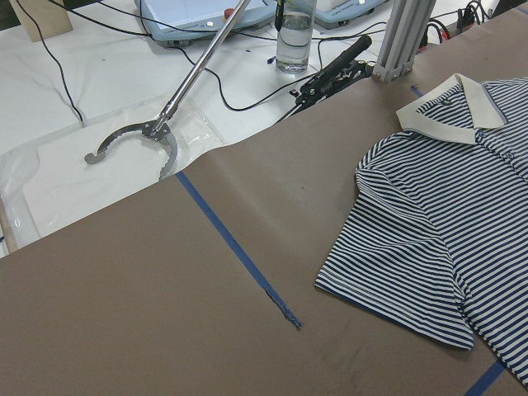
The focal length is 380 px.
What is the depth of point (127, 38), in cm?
88.0
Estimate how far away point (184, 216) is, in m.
0.474
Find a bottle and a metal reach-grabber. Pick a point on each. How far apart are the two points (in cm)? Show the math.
Bottle: at (294, 18), depth ≈ 72.8 cm
Metal reach-grabber: at (154, 129), depth ≈ 67.0 cm
Offset across the image ≈ 33.3 cm
Depth offset = 72.8 - 67.0 = 5.8 cm
Total distance = sqrt(offset across the image^2 + depth offset^2) = sqrt(33.3^2 + 5.8^2) = 33.8 cm
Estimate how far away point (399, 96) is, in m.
0.619
